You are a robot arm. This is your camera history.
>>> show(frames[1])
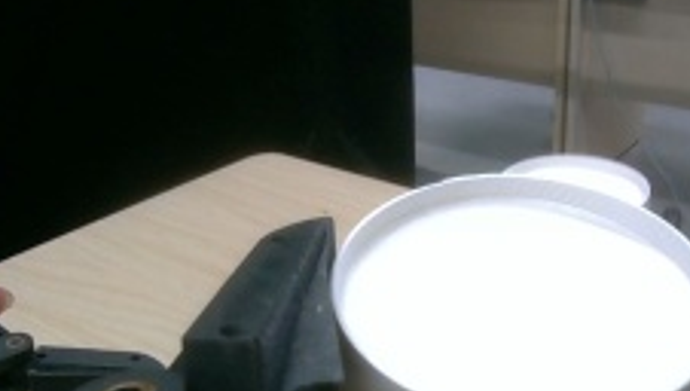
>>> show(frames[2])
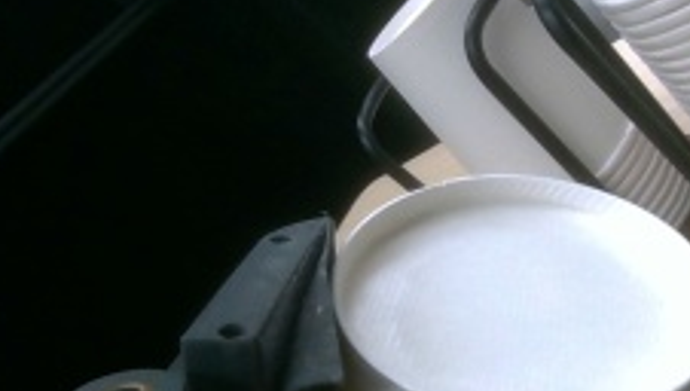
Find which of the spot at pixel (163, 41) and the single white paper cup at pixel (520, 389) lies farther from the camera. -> the spot at pixel (163, 41)
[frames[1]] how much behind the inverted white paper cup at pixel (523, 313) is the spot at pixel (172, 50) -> 46.8 inches
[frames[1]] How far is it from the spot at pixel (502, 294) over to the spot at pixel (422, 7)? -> 82.3 inches
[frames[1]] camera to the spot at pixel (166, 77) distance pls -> 50.2 inches
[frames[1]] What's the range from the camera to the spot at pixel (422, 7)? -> 81.7 inches
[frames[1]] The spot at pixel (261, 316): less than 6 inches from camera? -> yes
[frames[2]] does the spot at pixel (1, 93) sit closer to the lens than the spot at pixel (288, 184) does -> yes
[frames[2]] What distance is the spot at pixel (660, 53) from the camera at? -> 7.4 inches
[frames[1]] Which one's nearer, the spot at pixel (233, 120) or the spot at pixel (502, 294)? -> the spot at pixel (502, 294)
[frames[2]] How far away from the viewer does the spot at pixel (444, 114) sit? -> 9.9 inches
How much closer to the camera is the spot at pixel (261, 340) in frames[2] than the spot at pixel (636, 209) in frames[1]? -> 1.1 inches
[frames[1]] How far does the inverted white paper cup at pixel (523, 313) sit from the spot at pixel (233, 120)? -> 53.5 inches
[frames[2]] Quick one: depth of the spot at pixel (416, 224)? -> 4.0 inches
